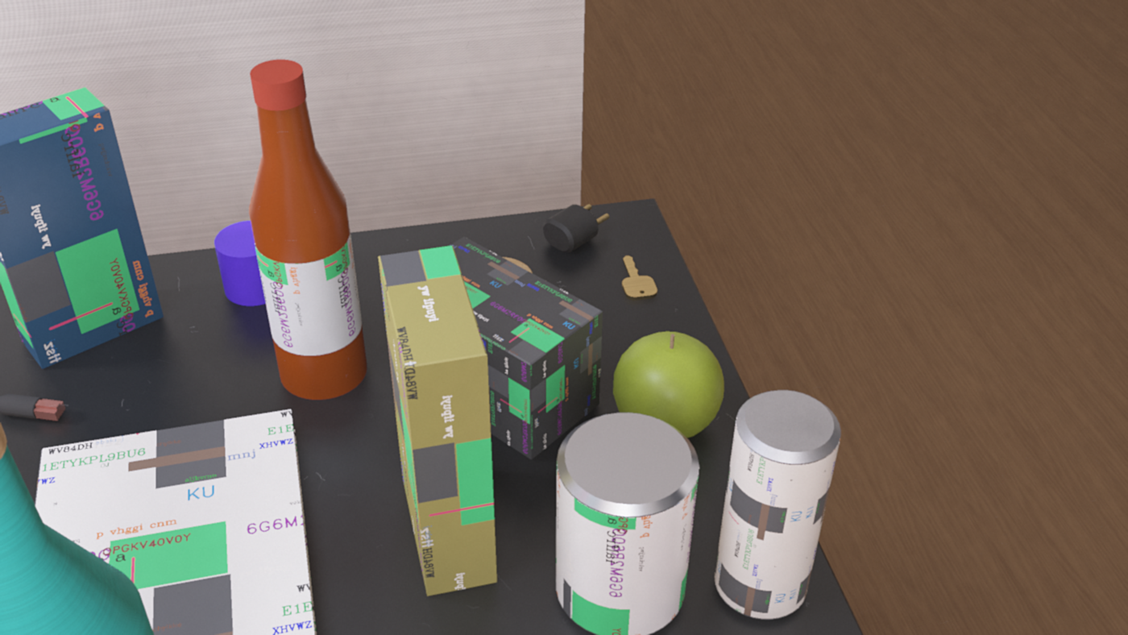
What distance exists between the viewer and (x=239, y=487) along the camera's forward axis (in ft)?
2.399

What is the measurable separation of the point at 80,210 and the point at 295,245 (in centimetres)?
16.9

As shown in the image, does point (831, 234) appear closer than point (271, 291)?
No

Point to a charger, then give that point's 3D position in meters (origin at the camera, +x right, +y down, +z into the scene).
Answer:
(572, 227), at (0.007, -0.070, 0.935)

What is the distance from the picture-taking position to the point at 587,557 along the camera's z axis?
63.2 cm

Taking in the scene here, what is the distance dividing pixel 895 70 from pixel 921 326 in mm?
983

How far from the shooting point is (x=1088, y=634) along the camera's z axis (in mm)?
1670

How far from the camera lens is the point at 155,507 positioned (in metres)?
0.718

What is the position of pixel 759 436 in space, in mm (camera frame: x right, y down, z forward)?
(98, 60, 607)

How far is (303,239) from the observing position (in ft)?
2.411

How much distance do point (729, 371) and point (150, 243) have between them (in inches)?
29.05

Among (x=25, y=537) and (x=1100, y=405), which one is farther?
(x=1100, y=405)

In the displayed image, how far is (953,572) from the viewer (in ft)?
5.745

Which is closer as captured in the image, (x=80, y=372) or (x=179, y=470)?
(x=179, y=470)

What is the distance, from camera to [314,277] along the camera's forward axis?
75.5cm

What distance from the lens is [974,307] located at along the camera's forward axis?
7.299 feet

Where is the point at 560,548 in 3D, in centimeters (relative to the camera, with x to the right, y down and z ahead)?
(-0.2, 12.5, 65.6)

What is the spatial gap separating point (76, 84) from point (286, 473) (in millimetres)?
623
